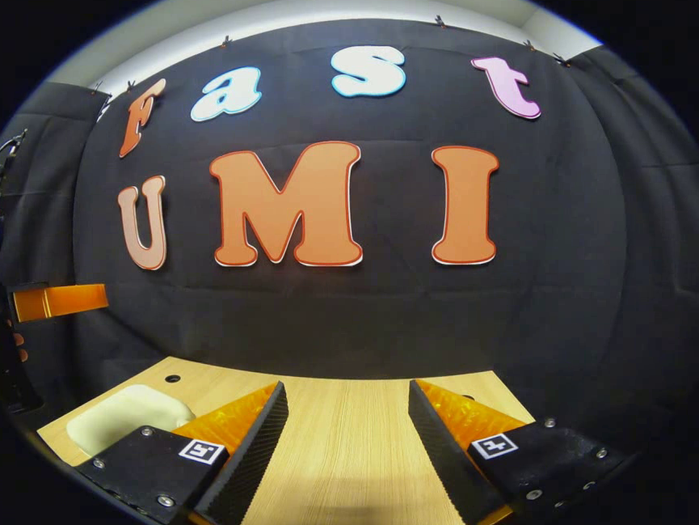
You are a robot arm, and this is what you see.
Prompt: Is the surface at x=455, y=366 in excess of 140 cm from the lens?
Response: no

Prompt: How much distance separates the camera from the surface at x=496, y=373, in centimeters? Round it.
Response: 63 cm

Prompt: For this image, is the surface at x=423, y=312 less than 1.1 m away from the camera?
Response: yes

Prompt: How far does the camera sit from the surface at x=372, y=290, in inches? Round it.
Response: 23 in

